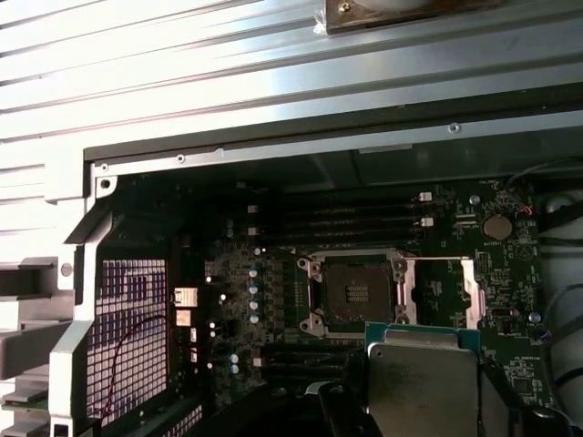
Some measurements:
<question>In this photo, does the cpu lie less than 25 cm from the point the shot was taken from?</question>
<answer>yes</answer>
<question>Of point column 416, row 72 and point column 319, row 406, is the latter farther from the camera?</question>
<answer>no</answer>
